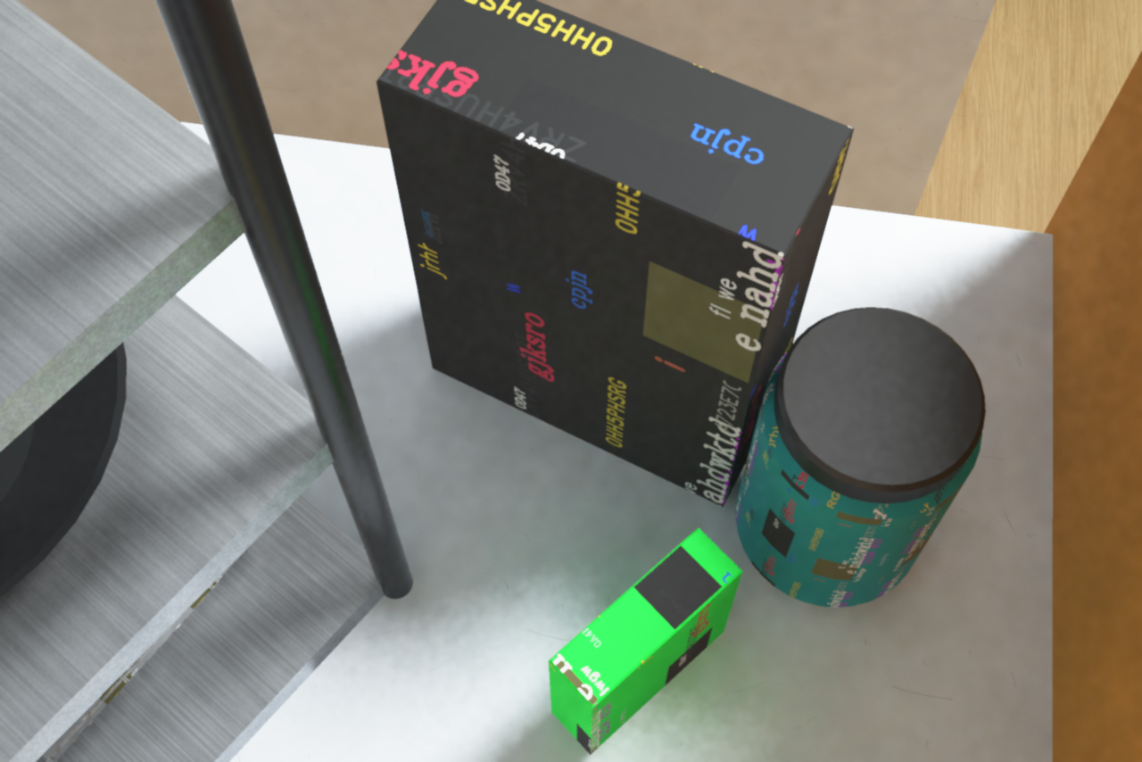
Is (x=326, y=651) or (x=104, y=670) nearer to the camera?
(x=104, y=670)

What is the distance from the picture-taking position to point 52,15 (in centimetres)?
124.8

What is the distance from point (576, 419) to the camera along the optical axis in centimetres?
63.8

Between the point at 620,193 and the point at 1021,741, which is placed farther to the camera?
the point at 1021,741

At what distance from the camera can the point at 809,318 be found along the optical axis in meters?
0.685

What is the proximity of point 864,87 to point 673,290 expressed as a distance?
28.51 inches

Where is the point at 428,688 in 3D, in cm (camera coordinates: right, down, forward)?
(-6.1, 13.2, 60.2)

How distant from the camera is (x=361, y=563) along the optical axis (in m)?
0.612

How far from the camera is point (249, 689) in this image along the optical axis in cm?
58.7

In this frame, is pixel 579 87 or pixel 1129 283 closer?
pixel 579 87

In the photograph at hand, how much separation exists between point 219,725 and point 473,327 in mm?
198

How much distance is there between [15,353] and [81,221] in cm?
3.8

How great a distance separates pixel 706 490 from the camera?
24.90 inches

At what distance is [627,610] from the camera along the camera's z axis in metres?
0.535

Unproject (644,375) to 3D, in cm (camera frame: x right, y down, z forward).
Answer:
(3.0, -0.2, 56.8)

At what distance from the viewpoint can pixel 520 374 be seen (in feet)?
2.058

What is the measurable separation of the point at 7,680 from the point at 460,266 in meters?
0.232
